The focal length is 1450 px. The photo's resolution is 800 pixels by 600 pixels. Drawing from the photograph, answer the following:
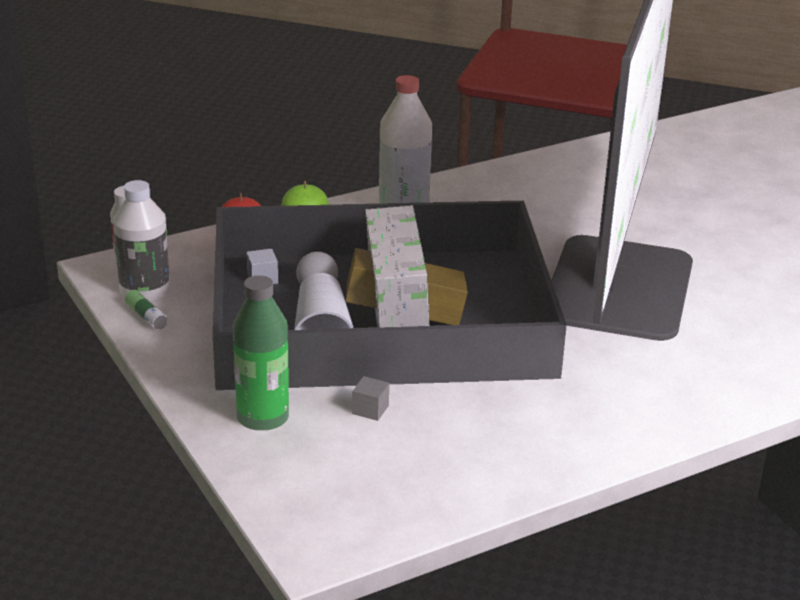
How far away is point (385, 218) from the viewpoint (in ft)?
5.880

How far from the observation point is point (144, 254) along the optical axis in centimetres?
177.4

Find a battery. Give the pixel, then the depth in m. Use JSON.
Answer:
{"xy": [146, 309], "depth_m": 1.758}

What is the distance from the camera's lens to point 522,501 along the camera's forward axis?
1500 millimetres

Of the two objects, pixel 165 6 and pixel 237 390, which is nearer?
pixel 237 390

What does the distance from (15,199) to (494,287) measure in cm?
184.7

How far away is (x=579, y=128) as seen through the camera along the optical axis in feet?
14.632

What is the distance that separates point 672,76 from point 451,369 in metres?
3.354

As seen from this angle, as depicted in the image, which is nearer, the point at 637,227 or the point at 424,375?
the point at 424,375

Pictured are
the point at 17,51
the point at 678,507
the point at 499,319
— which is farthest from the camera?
the point at 17,51

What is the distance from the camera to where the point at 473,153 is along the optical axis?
169.12 inches

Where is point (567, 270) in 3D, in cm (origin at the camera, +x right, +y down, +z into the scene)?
(21.7, -3.8, 187.9)

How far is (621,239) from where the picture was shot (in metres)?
1.704

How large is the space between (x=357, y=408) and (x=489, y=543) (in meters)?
0.234

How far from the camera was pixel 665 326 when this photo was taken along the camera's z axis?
177.1cm

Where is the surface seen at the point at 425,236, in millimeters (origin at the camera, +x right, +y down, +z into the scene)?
(34, -84, 1909)

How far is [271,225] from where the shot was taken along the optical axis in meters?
1.880

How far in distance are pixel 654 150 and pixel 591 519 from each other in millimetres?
969
